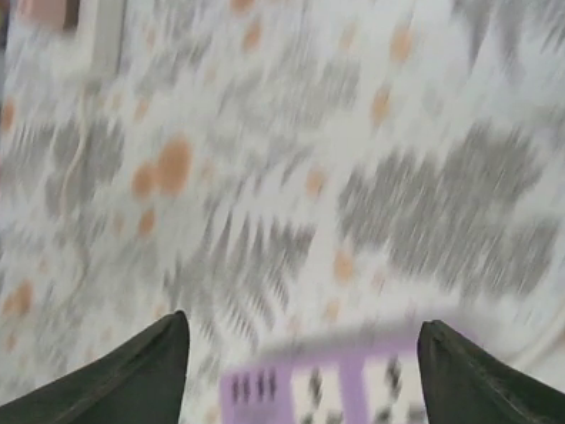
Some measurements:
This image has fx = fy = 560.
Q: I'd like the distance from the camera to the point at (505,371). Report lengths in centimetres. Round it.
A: I'd say 10 centimetres.
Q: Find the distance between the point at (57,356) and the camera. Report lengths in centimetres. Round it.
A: About 55 centimetres from the camera.
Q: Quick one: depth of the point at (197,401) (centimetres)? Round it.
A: 40 centimetres or so.
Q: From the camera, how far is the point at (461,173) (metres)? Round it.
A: It's roughly 0.29 metres from the lens.
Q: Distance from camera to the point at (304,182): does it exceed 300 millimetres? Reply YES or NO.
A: YES
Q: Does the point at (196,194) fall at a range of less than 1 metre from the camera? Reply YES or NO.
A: YES
